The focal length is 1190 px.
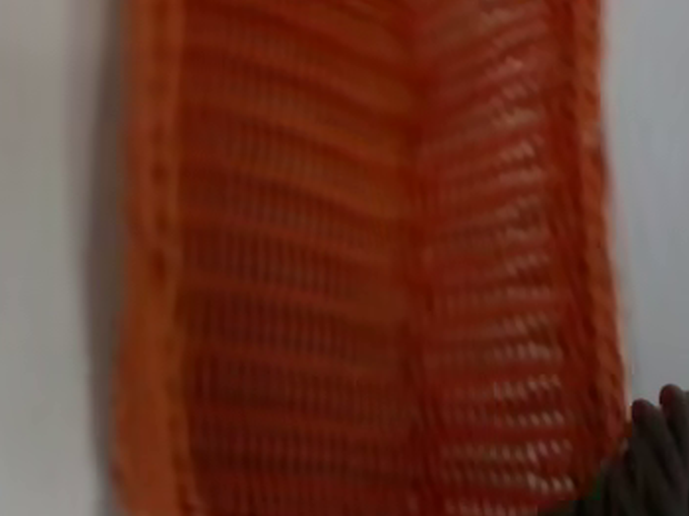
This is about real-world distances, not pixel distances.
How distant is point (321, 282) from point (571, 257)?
3.83 inches

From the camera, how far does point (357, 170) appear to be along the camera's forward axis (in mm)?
487

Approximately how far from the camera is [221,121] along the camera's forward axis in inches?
17.77

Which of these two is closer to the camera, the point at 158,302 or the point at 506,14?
the point at 158,302

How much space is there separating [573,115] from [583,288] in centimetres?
7.1

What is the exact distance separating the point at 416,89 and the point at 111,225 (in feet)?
0.516

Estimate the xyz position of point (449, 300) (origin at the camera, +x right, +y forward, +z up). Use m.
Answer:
(0.043, 0.485, -0.017)

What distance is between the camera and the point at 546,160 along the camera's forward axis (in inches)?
18.86

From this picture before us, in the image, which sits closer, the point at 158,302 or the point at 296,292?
the point at 158,302

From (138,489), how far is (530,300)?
0.200 metres

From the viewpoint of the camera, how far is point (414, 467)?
1.517ft

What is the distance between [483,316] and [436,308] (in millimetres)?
21

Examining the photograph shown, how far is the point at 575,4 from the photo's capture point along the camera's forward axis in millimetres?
488

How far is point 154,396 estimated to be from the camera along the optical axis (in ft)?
1.038

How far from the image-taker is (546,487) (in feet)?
1.436

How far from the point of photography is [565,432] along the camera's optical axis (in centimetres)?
44.1

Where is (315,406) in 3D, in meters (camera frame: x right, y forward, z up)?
(-0.011, 0.443, -0.056)

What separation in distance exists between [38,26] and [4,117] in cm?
3.9

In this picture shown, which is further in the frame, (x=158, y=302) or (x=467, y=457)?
(x=467, y=457)

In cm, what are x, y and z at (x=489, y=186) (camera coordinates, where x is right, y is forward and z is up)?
(5.9, 49.1, 2.9)

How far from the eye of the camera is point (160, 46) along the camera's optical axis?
0.362 metres
